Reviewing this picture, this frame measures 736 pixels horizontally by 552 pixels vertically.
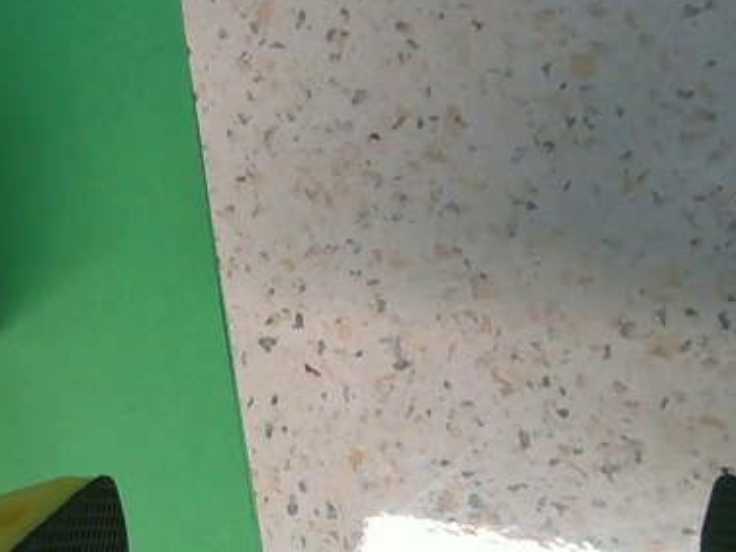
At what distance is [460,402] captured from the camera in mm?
139

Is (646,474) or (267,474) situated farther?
(267,474)

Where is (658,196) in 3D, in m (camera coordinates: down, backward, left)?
(-0.012, -0.116, -0.045)

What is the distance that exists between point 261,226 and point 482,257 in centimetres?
4.9

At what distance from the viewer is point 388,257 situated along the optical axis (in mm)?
143

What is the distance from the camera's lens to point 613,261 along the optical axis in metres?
0.121

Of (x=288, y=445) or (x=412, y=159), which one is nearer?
(x=412, y=159)

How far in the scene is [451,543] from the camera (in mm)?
144

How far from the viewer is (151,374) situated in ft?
0.593

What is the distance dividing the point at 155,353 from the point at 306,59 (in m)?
0.077

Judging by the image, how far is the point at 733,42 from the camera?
4.23 inches

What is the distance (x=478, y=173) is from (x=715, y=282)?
42mm

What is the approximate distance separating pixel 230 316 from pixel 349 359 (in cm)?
3.1

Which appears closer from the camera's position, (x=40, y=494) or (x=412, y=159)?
(x=40, y=494)

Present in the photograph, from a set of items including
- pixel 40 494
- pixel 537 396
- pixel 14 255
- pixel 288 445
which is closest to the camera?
pixel 40 494

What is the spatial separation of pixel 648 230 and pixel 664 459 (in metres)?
0.036

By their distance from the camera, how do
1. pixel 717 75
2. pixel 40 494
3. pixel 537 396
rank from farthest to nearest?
pixel 537 396 → pixel 717 75 → pixel 40 494

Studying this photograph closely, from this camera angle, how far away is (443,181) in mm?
135

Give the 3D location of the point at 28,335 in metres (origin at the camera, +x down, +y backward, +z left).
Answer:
(0.015, -0.204, 0.088)

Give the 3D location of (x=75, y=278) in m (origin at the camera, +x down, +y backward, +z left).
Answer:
(0.001, -0.191, 0.072)

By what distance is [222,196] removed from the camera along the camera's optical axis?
16.3 centimetres

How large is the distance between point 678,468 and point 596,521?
0.057 ft

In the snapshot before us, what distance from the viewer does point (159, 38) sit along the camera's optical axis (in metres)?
0.167
